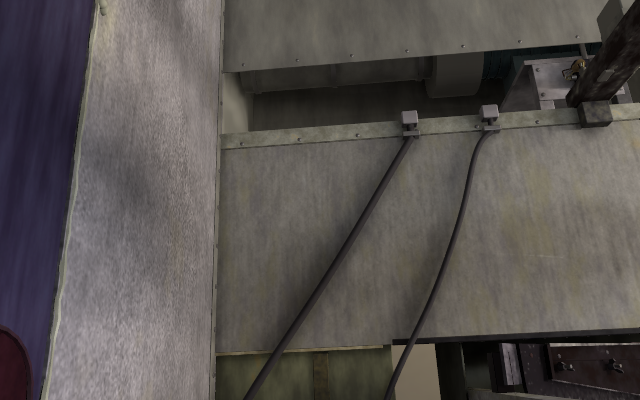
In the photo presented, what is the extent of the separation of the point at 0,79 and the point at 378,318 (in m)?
0.867

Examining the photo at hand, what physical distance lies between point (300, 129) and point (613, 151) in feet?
2.529

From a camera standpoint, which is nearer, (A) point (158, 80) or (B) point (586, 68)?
(A) point (158, 80)

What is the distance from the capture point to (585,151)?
1.218 m

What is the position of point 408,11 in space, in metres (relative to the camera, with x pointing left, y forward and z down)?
(-0.248, 1.398, -0.528)

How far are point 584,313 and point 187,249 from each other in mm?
864

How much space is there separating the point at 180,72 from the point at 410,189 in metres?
0.594

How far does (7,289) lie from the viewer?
19.02 inches

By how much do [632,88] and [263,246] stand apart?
55.48 inches

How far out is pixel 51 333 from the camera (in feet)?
1.778

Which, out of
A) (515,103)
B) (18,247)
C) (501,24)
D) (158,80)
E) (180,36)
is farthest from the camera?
(515,103)

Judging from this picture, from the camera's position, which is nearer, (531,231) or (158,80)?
(158,80)

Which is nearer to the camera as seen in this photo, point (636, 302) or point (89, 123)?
point (89, 123)

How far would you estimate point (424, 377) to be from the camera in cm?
266.0

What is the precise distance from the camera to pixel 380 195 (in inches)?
47.31

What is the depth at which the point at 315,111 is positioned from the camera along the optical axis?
179.2 centimetres

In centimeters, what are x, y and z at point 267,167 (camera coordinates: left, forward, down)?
(13.4, 127.3, -8.3)

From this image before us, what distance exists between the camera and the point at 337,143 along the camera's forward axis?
1.279 meters

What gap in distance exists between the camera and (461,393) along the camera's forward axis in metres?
1.148

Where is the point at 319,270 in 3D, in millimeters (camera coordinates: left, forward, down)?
(1, 1174, 166)

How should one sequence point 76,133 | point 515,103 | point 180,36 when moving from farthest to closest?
1. point 515,103
2. point 180,36
3. point 76,133

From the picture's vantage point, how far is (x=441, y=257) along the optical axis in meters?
1.161

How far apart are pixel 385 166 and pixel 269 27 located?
0.537 metres
